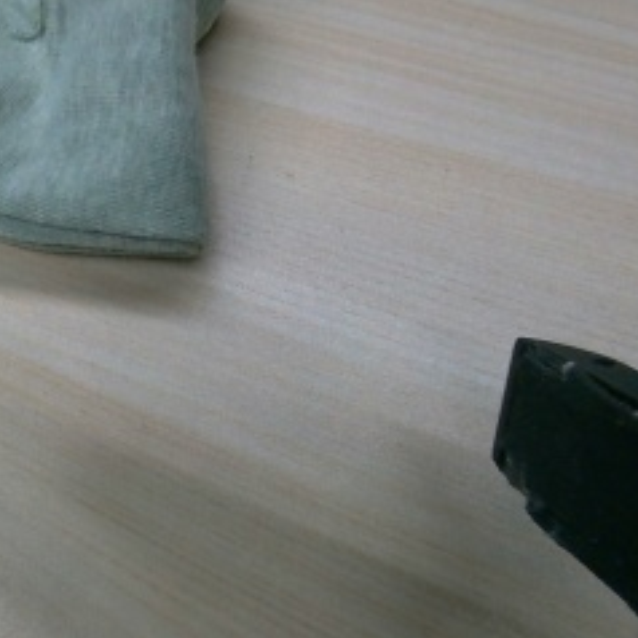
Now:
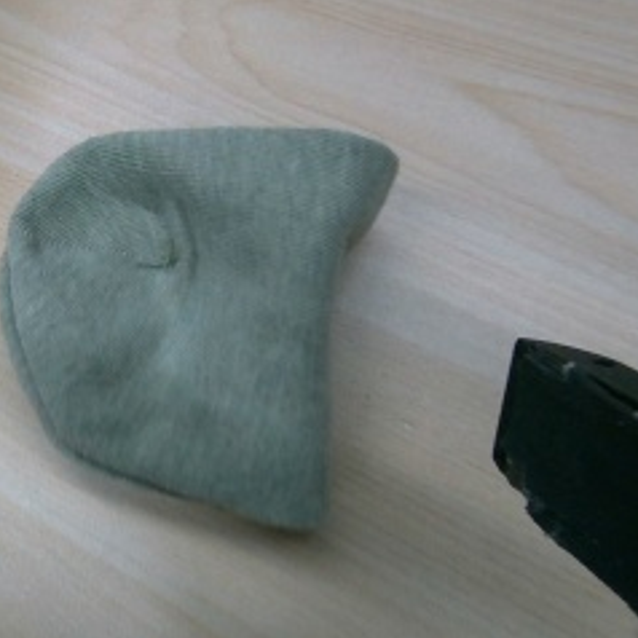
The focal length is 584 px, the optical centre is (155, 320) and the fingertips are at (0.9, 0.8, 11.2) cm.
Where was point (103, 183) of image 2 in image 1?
out of view
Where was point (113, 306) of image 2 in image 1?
out of view
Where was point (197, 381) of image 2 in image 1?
[66, 114]
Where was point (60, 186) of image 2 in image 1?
out of view
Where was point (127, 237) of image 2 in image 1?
out of view
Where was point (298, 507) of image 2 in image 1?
[173, 214]
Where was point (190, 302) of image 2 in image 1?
[61, 58]
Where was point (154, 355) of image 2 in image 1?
[28, 110]
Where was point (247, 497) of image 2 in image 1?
[120, 207]
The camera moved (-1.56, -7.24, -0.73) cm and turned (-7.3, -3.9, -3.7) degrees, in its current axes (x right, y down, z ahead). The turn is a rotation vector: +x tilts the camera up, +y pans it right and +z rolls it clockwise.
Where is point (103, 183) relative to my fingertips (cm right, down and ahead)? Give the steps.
Match in image 1: out of view, so can't triangulate
Depth: about 13.3 cm
Right of the camera = (x - centre x) * depth / focal length = (103 - 155) * 13.3 / 584 = -1.2 cm
Down from the camera = (y - centre y) * depth / focal length = (183 - 320) * 13.3 / 584 = -3.1 cm
Offset = (right, down, depth) - fingertips = (-1.2, -3.1, 13.3) - (0.9, 0.8, 11.2) = (-2.1, -3.9, 2.1) cm
Between the fingers? no
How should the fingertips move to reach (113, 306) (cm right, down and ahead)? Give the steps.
Match in image 1: out of view, so can't triangulate
Depth: about 12.8 cm
Right of the camera = (x - centre x) * depth / focal length = (113 - 155) * 12.8 / 584 = -0.9 cm
Down from the camera = (y - centre y) * depth / focal length = (306 - 320) * 12.8 / 584 = -0.3 cm
Offset = (right, down, depth) - fingertips = (-0.9, -0.3, 12.8) - (0.9, 0.8, 11.2) = (-1.8, -1.1, 1.6) cm
Between the fingers? no
